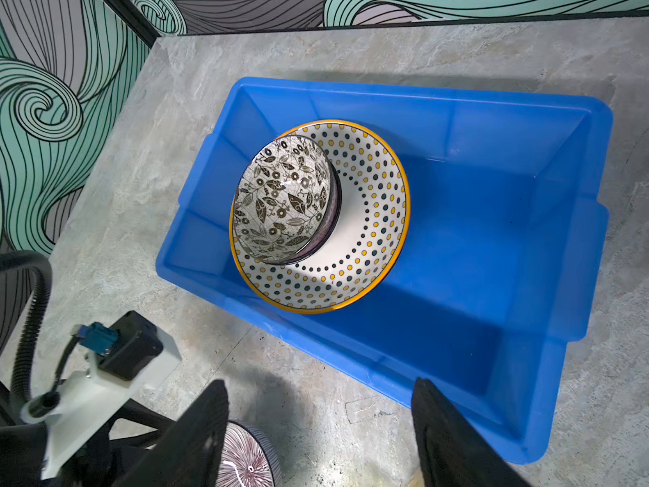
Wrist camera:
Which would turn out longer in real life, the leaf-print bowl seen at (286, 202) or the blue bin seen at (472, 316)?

The blue bin

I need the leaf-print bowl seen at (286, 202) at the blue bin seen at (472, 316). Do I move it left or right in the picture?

Right

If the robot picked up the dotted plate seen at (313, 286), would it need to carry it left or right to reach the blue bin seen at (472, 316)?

Right

